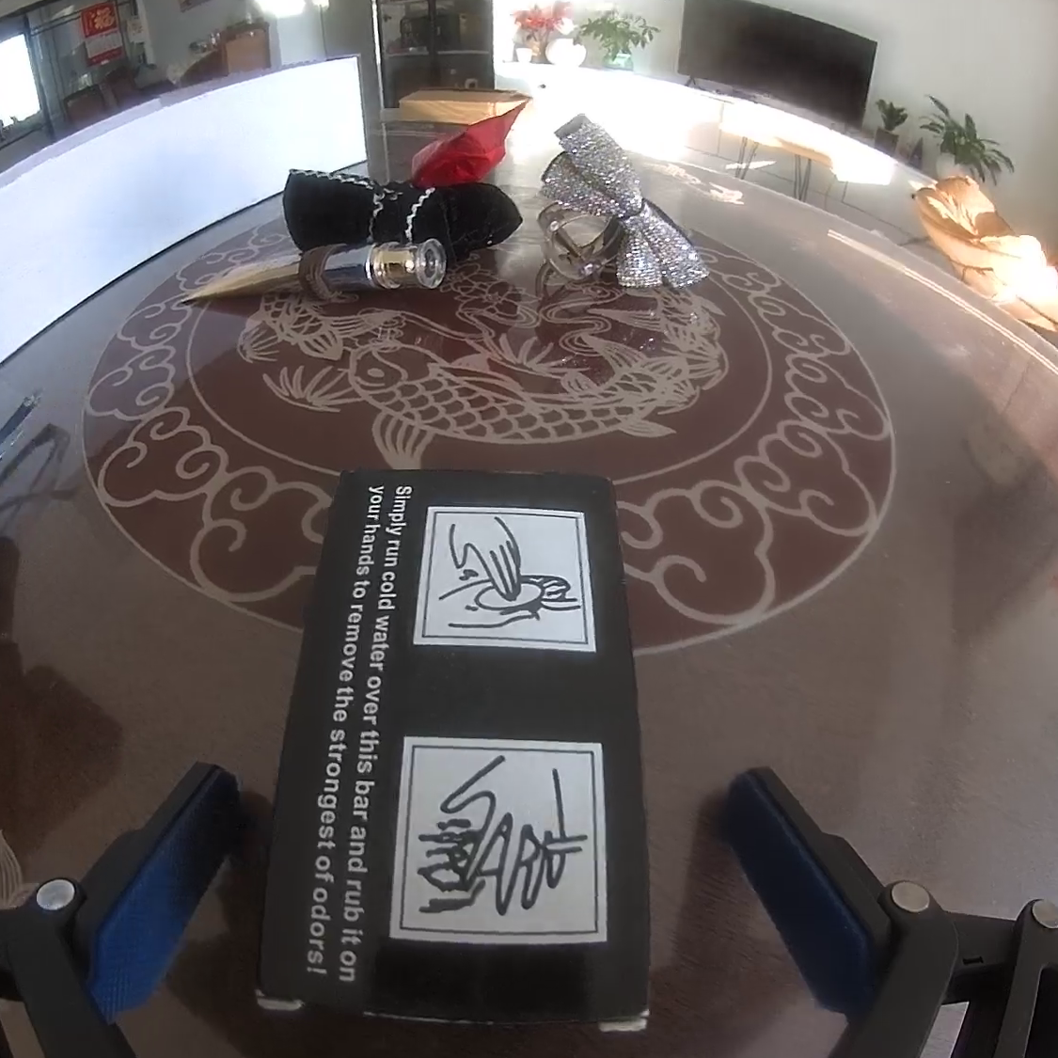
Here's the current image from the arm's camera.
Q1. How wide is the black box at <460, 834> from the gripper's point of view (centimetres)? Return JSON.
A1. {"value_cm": 5.5}

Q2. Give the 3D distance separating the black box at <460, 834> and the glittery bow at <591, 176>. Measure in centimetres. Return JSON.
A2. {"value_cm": 23.5}

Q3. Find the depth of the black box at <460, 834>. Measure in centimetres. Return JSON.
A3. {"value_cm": 7.9}

